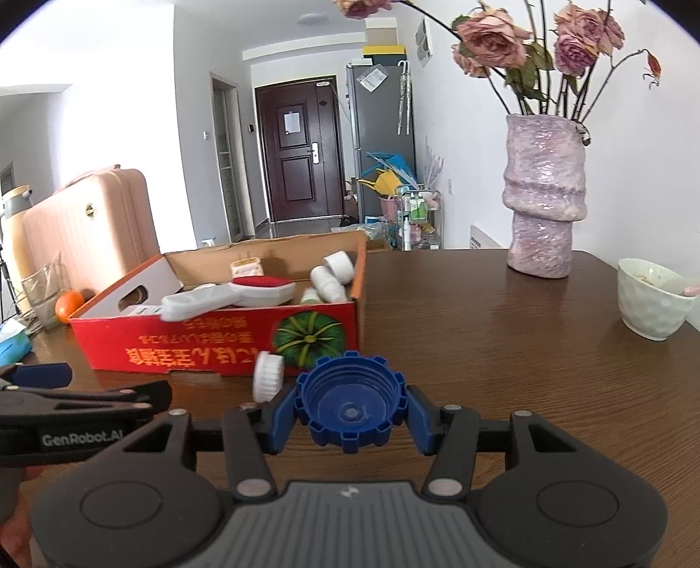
Q1. Work out how far the red box seen at [210, 337] is from the camera's viewpoint. Use centimetres. Return JSON.
A1. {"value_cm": 26.3}

Q2. What's the camera depth reading for point [110, 305] in centimetres? Return JSON.
A2. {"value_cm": 34.0}

Q3. What distance separates point [499, 122] from the camera in centimetres? Return JSON.
A3. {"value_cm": 92.9}

Q4. For this photo, is the table seen at [481, 332] or point [397, 235] closer to the camera? Return JSON.
A4. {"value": "table seen at [481, 332]"}

